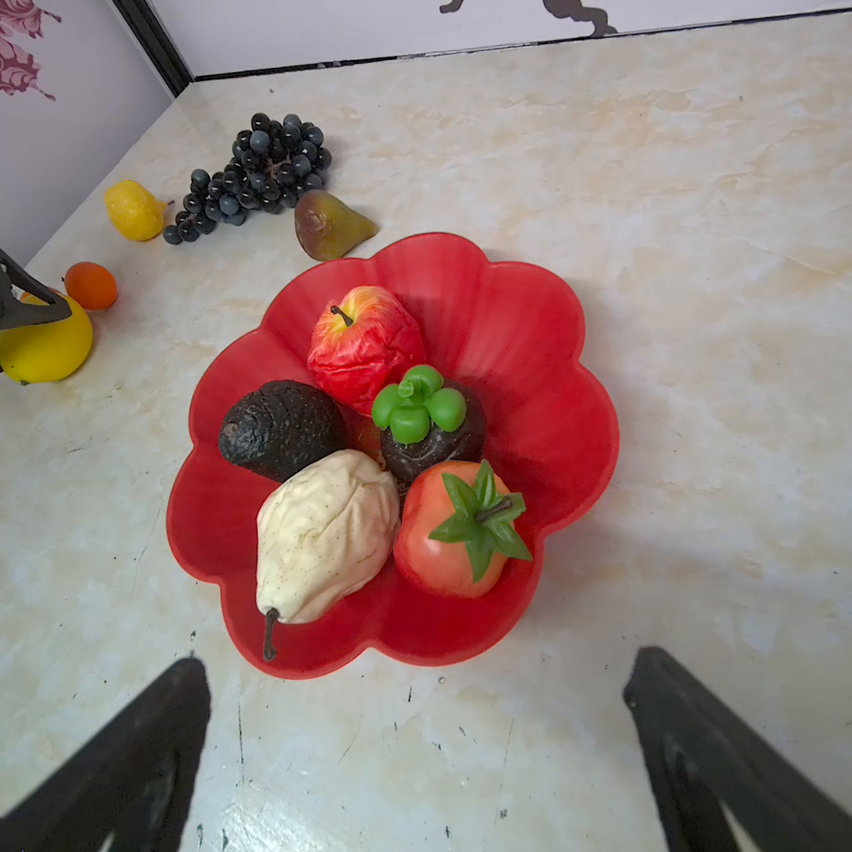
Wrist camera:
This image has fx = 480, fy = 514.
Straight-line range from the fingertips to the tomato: 4 in.
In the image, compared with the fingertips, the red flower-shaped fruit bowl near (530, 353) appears higher.
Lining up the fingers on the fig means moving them 3 in to the left and 2 in up.
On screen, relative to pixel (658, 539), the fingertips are lower.
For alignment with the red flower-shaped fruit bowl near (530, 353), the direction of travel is right.
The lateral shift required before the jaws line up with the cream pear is 2 in to the left.
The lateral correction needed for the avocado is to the left.
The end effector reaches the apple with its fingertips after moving 1 in to the left, 0 in up and 8 in forward.
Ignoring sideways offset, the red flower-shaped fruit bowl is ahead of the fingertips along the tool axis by 8 in.
